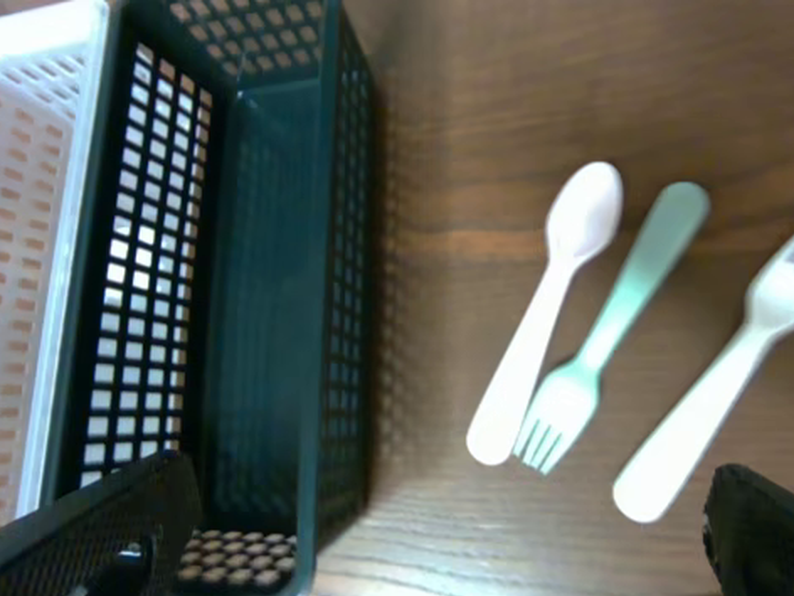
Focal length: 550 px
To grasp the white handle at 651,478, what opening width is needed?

2.0 cm

